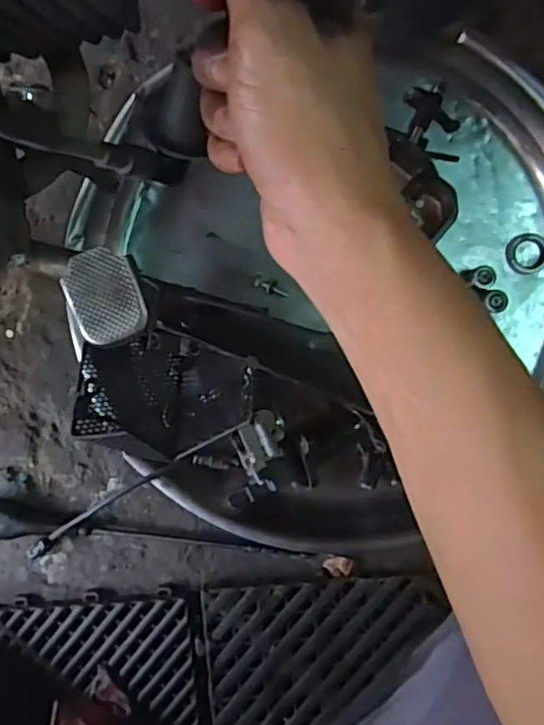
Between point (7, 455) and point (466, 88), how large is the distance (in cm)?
55.9

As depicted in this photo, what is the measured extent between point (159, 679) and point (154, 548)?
121mm

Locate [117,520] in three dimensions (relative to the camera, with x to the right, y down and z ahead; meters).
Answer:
(-0.151, 0.154, 0.609)

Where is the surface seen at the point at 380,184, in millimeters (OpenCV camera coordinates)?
(37, -61, 208)

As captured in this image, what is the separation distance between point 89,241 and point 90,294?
0.265 meters

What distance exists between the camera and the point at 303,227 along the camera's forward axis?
0.709 feet

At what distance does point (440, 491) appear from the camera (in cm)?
21.6

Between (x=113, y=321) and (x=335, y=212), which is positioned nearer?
(x=335, y=212)

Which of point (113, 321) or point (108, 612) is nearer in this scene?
point (113, 321)

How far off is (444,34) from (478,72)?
6.6 cm

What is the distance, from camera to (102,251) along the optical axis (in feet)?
1.049

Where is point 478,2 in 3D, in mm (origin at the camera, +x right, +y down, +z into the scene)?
(187, -327, 543)

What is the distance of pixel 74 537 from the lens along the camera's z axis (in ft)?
2.021

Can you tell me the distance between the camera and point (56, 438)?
2.020 ft

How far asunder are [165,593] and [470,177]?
1.604ft

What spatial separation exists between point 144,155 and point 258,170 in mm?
95

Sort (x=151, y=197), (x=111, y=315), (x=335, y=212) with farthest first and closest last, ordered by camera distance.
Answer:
1. (x=151, y=197)
2. (x=111, y=315)
3. (x=335, y=212)

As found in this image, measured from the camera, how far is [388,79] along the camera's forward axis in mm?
561

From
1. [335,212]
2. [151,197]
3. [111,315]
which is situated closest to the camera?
[335,212]

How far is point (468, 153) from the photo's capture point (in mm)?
556

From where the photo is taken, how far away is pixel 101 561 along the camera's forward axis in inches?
24.37

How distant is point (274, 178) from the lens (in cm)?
21.0
